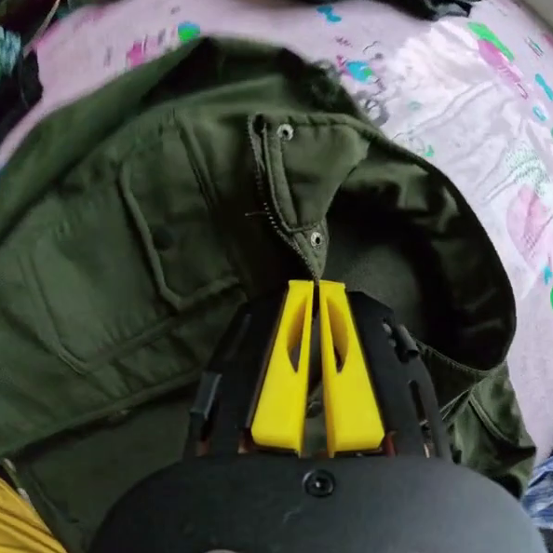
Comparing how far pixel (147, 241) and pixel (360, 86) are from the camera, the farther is pixel (360, 86).
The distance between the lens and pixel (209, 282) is 19.5 centimeters.
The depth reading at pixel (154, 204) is 19.6 centimeters.
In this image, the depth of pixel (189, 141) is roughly 19.0 centimeters.
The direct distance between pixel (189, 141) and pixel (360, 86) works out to 20.8 centimeters.
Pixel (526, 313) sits 22.3 centimeters from the camera.
